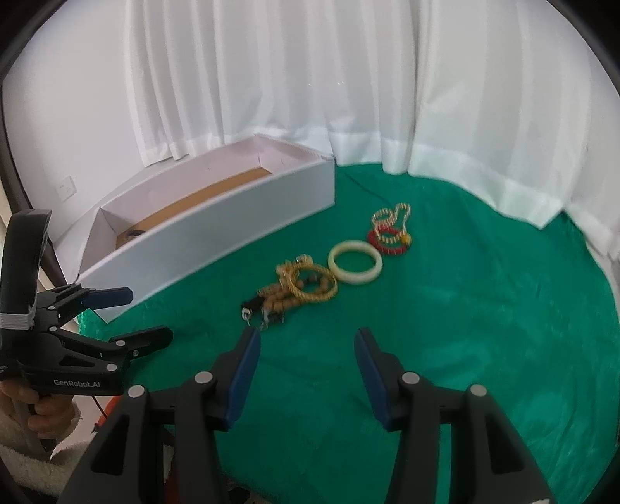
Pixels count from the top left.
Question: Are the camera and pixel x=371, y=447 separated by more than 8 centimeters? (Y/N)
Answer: Y

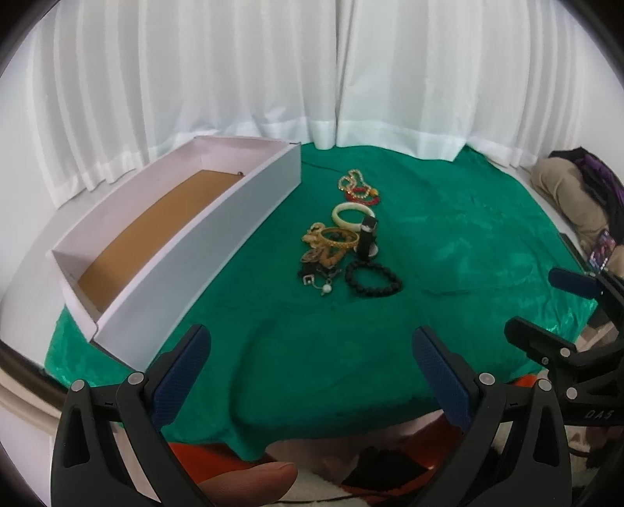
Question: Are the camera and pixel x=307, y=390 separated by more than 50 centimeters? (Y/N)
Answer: N

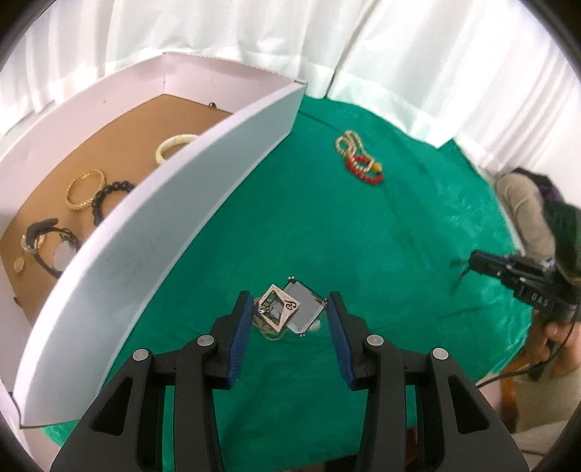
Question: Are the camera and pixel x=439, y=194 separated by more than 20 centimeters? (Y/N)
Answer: Y

